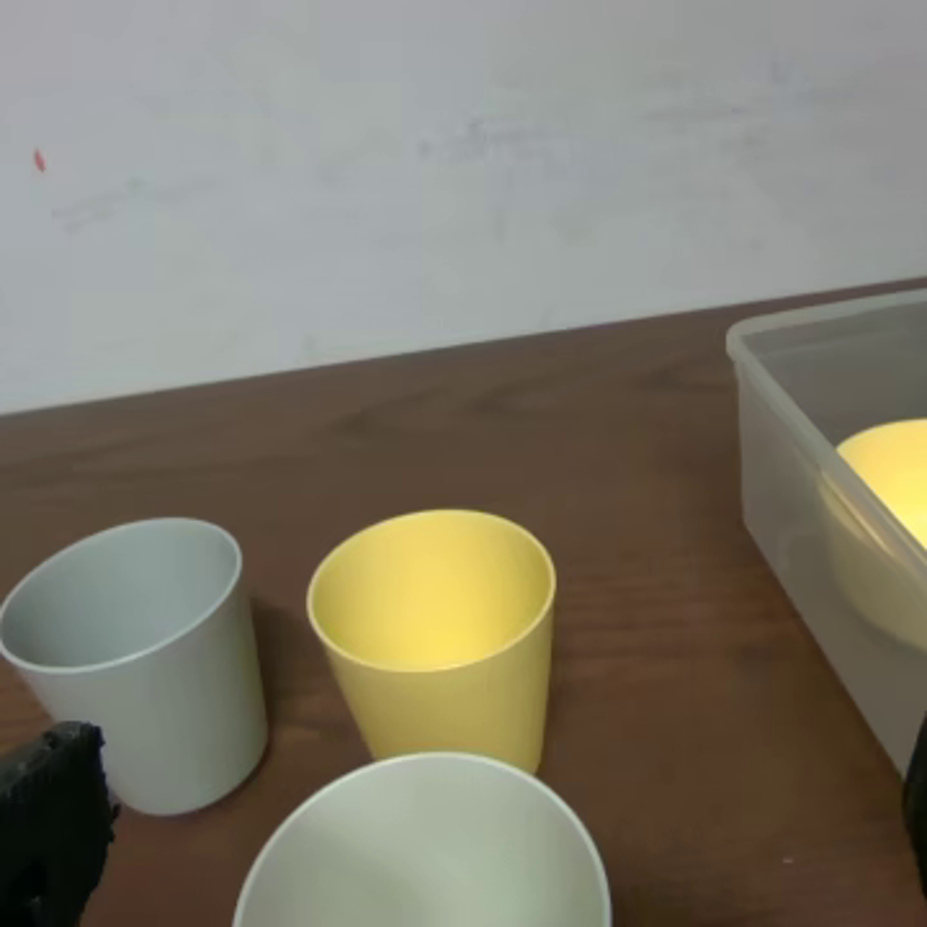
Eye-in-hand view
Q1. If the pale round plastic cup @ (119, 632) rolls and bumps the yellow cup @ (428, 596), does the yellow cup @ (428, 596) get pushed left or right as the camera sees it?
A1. right

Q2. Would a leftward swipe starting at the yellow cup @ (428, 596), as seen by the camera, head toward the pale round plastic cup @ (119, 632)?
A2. yes

